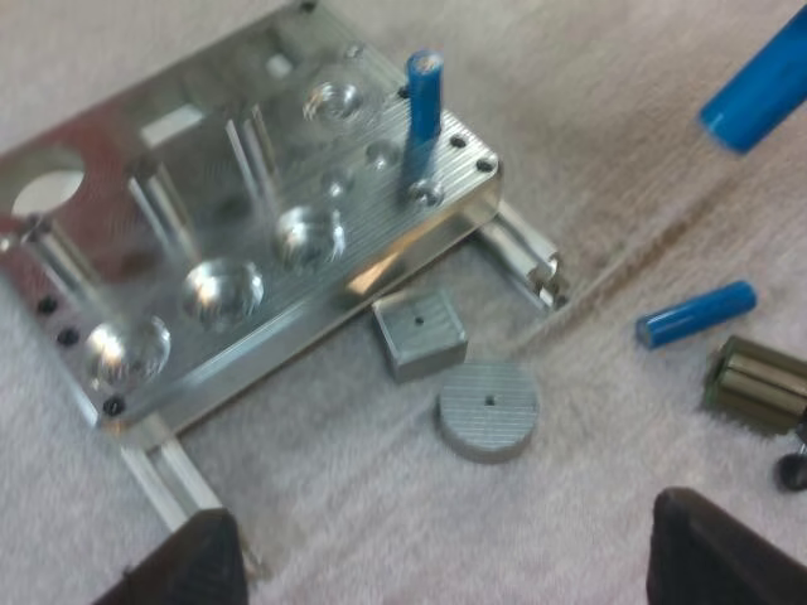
In a Ken Burns effect going from the blue cylinder near column 671, row 324 to the round ribbed metal disc, does the view drift right or left? Answer: Left
If this image were projected onto a thin translucent screen, which side of the blue cylinder near column 671, row 324 would the small square metal block near column 421, row 328 seem to be on, right or left, to someone standing behind the screen? Answer: Right
